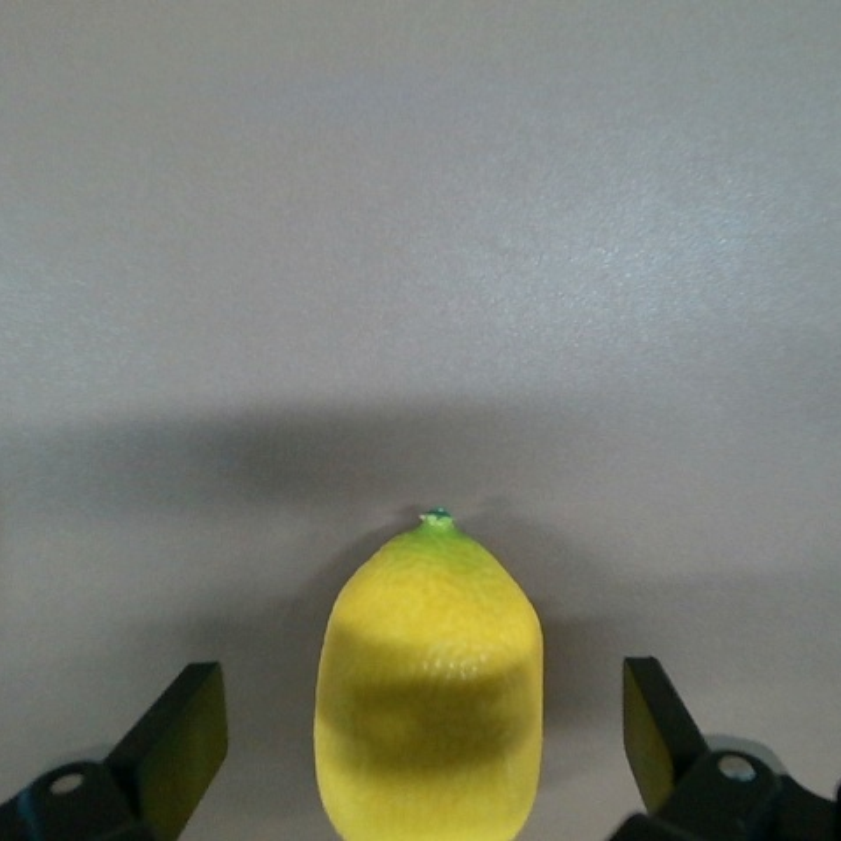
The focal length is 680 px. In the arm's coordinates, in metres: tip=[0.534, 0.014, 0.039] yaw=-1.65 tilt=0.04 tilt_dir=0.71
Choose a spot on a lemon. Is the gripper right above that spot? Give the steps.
Lemon: pixel (433, 684)
Going straight down, the gripper lands at: (425, 670)
Gap right in the image ≈ 0.003 m
Gap up in the image ≈ 0.000 m
Image right, in the arm's axes = (cos(yaw), sin(yaw)) = (cos(-1.65), sin(-1.65)) = (-0.079, -0.997)
Image up, in the arm's axes = (-sin(yaw), cos(yaw)) = (0.997, -0.079)
Move = gap right × image right + gap up × image up = 0.003 × (-0.079, -0.997) + 0.000 × (0.997, -0.079) = (0.000, -0.003) m
New position = tip + move = (0.534, 0.014) + (0.000, -0.003) = (0.534, 0.011) m
Length of the move = √(0.000² + (-0.003)²) = 0.003 m
Lined up (within 0.02 m)? 0.003 < 0.02, so yes
